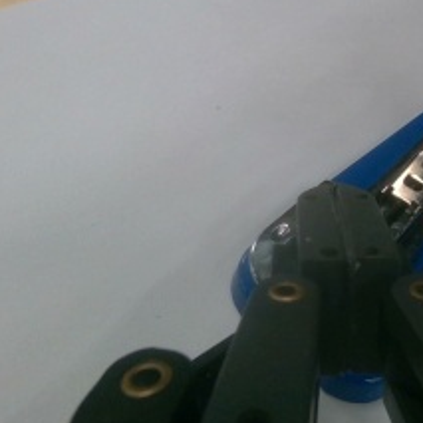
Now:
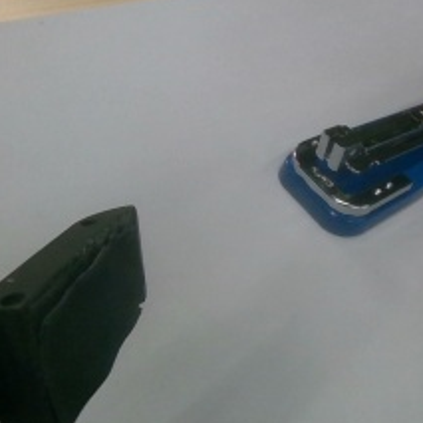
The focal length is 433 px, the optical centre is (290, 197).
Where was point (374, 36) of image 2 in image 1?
[332, 13]
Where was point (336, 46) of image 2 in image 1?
[284, 37]
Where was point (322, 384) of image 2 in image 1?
out of view
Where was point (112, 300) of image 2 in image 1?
on the gripper
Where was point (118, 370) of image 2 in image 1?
out of view
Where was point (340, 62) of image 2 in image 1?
[294, 60]
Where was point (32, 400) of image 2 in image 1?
on the gripper
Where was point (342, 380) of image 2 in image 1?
out of view
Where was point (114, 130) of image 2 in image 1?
out of view
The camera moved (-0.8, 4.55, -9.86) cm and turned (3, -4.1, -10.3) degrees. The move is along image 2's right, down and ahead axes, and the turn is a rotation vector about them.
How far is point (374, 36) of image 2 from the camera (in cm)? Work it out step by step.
Same point in image 1: (332, 13)
Lens distortion: small
Corrected for the turn = (332, 13) rotated by (-3, 4.1, 10.3) degrees = (392, 50)
Disparity in x = 392 - 374 = 18 px
Pixels from centre = 392 - 290 = 102 px
Depth = (focal length * move right - pixels from centre * move ahead) / disparity = (433 * (-0.8) - 102 * (-9.86)) / 18 = (-346.4 - (-1005.72)) / 18 = 659.32 / 18 = 36.6 cm
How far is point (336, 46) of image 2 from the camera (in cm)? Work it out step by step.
Same point in image 1: (284, 37)
Lens distortion: small
Corrected for the turn = (284, 37) rotated by (-3, 4.1, 10.3) degrees = (341, 66)
Disparity in y = 66 - 46 = 20 px
Pixels from centre = 66 - 197 = -131 px
Depth = (focal length * move down - pixels from centre * move ahead) / disparity = (433 * 4.55 - (-131) * (-9.86)) / 20 = (1970.15 - 1291.66) / 20 = 678.49 / 20 = 33.9 cm
